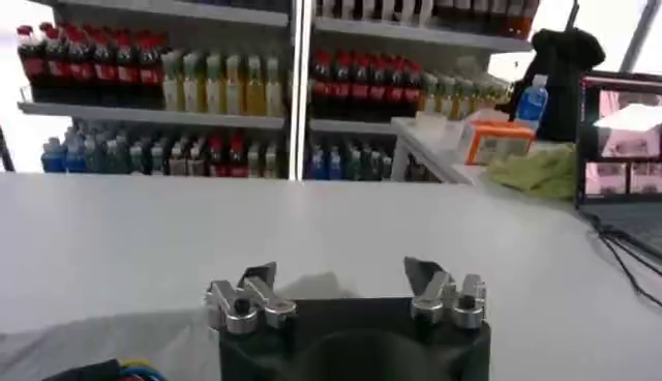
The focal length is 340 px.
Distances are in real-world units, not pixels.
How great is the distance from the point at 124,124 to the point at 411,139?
1.194 metres

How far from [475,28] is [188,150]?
1227 mm

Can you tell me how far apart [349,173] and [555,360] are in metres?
1.155

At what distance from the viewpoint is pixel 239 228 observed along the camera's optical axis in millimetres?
452

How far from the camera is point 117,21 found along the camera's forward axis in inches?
53.66

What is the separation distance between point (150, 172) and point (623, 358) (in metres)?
1.448

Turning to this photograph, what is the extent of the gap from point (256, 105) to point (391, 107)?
0.528m

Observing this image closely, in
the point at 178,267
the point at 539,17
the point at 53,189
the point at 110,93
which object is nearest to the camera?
the point at 178,267

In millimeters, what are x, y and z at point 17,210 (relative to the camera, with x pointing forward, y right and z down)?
(438, -411, 18)

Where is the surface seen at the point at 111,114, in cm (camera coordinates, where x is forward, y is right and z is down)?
(119.1, -78.7, -28.9)

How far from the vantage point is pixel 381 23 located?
1234 mm

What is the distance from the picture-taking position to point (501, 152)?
0.801 metres

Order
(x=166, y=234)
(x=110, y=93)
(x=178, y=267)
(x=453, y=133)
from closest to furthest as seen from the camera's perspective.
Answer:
(x=178, y=267), (x=166, y=234), (x=453, y=133), (x=110, y=93)

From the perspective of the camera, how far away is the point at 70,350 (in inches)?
10.48

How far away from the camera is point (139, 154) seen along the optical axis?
1282 millimetres

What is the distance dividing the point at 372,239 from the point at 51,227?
0.401m

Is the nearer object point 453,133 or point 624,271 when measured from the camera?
point 624,271

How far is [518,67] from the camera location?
1589 millimetres

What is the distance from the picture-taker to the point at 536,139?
1.150m

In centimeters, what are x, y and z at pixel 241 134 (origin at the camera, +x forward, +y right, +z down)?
(143.1, -39.2, -26.2)

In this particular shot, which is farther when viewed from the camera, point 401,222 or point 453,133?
point 453,133

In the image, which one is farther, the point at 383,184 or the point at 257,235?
the point at 383,184

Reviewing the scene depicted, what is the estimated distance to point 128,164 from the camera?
1.308 metres
